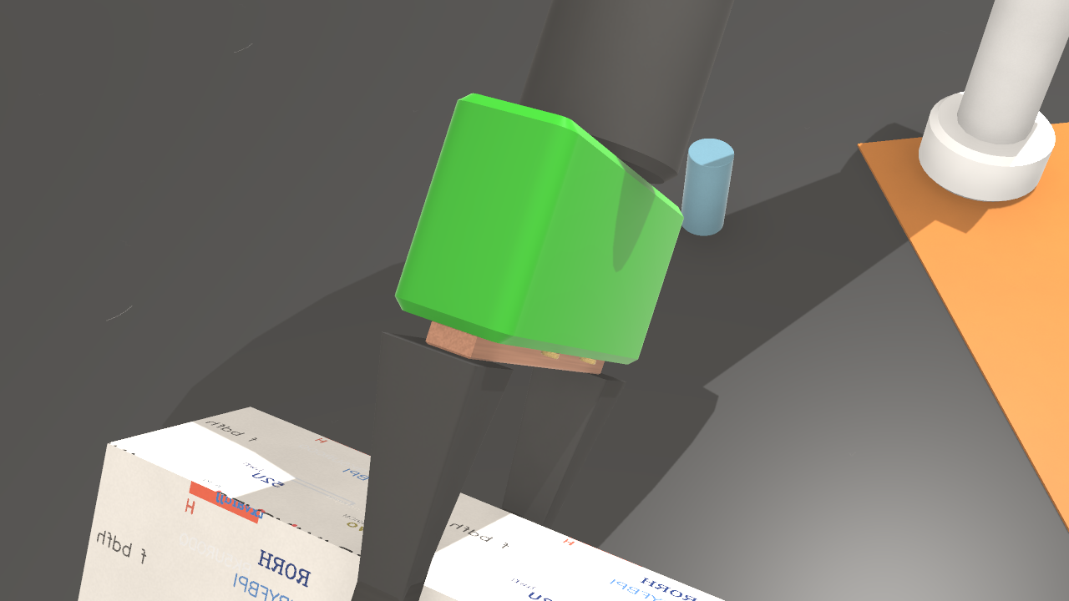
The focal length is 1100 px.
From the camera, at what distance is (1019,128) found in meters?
0.64

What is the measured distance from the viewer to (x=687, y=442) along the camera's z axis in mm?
547

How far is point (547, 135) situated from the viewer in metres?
0.25

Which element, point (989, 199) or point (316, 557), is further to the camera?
point (989, 199)

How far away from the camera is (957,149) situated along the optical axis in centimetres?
64.8

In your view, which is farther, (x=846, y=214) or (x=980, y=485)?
(x=846, y=214)

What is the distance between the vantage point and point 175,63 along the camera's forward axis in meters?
0.78

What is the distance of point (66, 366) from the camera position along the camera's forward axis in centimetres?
58.5

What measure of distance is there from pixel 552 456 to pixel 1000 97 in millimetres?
415

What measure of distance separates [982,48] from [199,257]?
467 mm

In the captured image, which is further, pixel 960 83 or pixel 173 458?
pixel 960 83

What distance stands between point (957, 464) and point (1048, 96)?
32.9 cm

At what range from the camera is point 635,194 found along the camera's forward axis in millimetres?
305

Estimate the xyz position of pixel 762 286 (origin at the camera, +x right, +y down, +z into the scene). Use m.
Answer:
(0.129, -0.008, 0.620)

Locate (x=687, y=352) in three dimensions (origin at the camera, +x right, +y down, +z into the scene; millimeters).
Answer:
(82, 28, 587)

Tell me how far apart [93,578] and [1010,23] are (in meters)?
0.53

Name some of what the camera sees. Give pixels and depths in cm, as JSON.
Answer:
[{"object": "cylinder", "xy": [706, 186], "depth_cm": 62.1}]

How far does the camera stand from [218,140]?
71.6cm
